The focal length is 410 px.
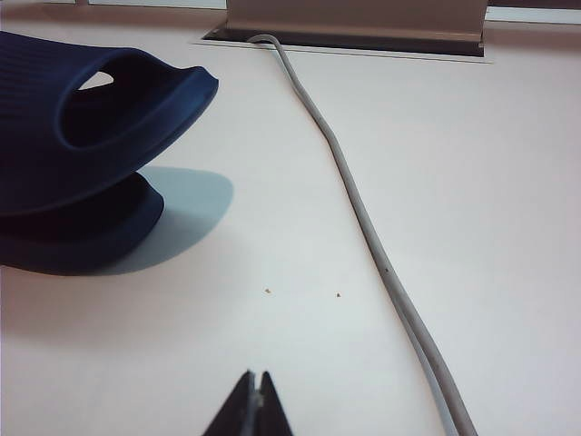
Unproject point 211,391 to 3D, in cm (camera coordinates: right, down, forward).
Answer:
(-4.2, 8.6, 20.4)

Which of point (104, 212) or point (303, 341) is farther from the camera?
point (104, 212)

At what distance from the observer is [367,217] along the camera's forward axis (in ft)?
0.950

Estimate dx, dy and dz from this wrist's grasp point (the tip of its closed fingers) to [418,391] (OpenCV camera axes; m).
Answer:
(0.068, 0.047, 0.104)

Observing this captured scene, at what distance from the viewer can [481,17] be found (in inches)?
20.93

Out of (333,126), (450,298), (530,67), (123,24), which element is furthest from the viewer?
(123,24)

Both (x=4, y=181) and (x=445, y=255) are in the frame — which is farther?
(x=445, y=255)

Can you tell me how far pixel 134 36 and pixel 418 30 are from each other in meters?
0.403

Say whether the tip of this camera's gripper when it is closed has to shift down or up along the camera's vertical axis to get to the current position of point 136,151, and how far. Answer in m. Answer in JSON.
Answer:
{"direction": "up", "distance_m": 0.070}

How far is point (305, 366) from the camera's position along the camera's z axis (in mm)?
211

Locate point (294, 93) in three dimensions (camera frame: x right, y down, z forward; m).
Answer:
(-0.001, -0.133, 0.446)

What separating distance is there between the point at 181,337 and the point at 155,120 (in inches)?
4.59

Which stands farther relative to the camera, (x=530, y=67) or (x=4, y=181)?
(x=530, y=67)

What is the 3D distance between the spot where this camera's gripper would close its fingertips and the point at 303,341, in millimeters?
130

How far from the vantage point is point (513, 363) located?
20.8 cm

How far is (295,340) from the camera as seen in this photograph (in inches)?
8.78

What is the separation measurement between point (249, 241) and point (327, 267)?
0.057 m

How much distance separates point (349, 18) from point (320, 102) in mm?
230

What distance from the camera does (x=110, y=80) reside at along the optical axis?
488mm

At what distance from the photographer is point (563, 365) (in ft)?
0.675

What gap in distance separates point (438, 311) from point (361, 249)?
0.061m

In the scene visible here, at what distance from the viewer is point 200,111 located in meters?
0.228

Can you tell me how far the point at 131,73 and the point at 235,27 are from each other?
40.6cm

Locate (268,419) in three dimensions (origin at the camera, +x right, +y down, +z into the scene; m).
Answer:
(-0.005, 0.039, 0.081)

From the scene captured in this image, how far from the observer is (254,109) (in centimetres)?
42.1

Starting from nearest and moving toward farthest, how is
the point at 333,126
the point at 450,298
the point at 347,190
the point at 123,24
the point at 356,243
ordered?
the point at 450,298 → the point at 356,243 → the point at 347,190 → the point at 333,126 → the point at 123,24

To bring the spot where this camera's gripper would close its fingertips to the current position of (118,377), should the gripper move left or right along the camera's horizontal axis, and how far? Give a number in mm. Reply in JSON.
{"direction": "left", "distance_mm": 81}
